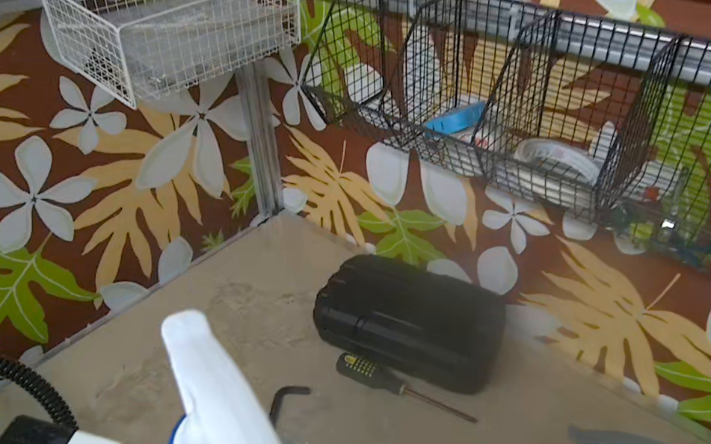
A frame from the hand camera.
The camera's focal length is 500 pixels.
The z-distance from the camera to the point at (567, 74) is 0.543 m.
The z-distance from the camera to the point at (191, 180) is 0.874 m.
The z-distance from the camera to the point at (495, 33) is 0.546 m.
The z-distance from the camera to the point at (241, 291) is 0.798 m.
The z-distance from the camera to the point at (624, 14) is 0.487 m.
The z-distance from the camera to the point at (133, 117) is 0.765 m.
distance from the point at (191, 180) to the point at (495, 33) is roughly 0.547 m
